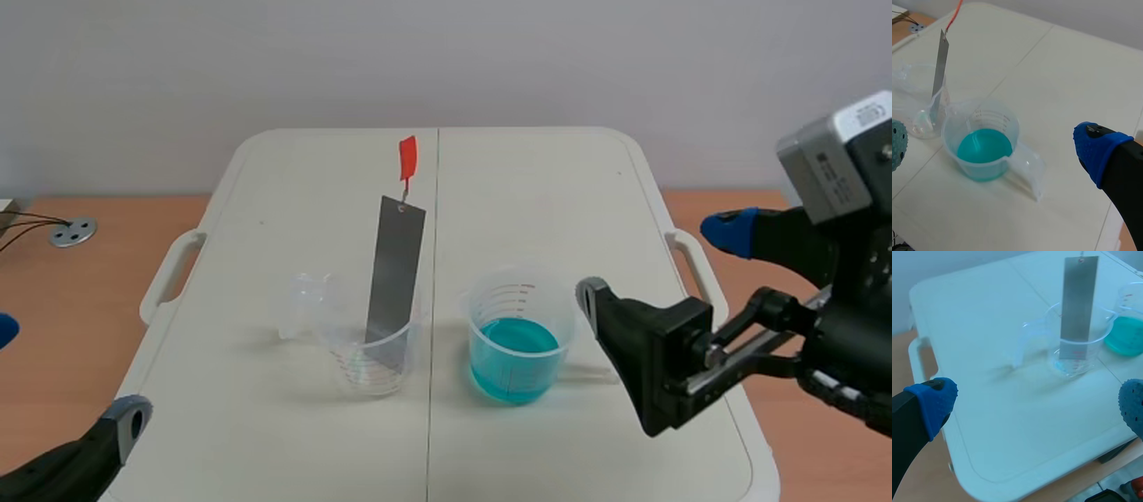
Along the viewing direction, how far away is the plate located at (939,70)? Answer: 261 mm
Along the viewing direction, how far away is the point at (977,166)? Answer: 219 mm
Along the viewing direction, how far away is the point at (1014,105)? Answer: 380 mm
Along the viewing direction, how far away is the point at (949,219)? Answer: 266 mm
